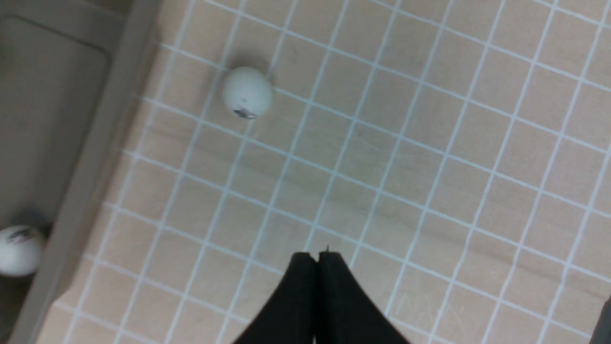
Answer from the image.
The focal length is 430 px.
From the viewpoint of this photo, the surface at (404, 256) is 35.0 centimeters away.
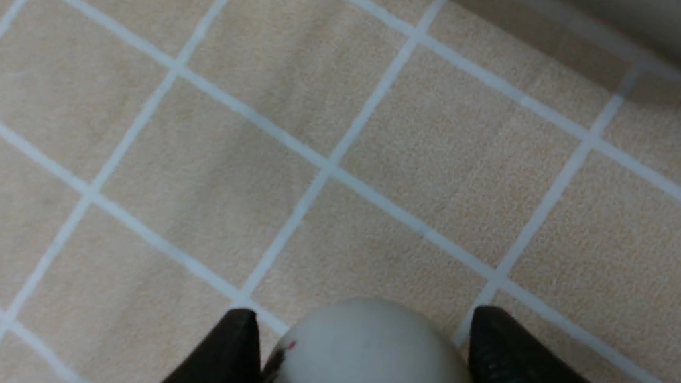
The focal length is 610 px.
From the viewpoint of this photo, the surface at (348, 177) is 14.7 centimeters away.
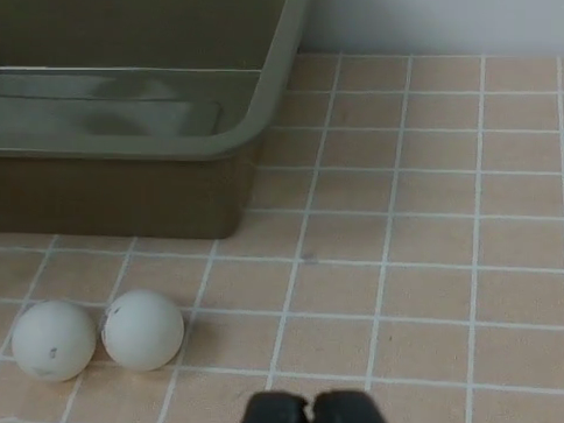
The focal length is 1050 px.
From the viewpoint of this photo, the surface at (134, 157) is 52.1 centimeters away.
